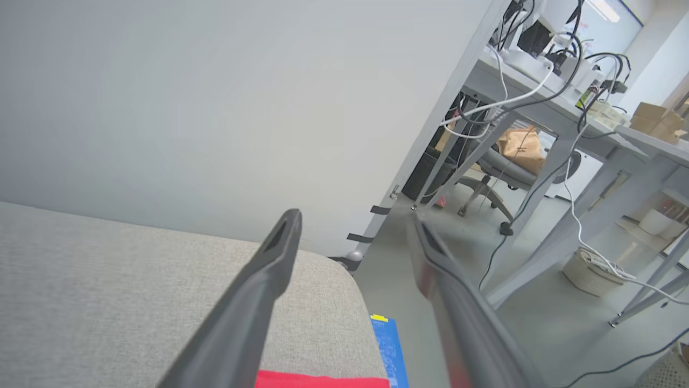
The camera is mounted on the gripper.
Input: Estimate the distance from the camera to pixel (x=407, y=115).
Output: 50.7 cm
Input: Say the depth of pixel (x=266, y=56).
Output: 41.7 cm
Input: Could you estimate how far pixel (x=52, y=23) is from the camera?
Output: 34.8 cm
Input: I want to know how far pixel (x=448, y=97) is from the camera.
Output: 50.5 cm
Input: Find how much deeper pixel (x=288, y=60) is than pixel (x=356, y=332) in this image.
Output: 7.0 cm
Input: Find the distance between pixel (x=447, y=85) and the camera.
Output: 48.8 cm
Input: Pixel (x=52, y=23) is how far from pixel (x=288, y=60)?
Output: 33.7 cm
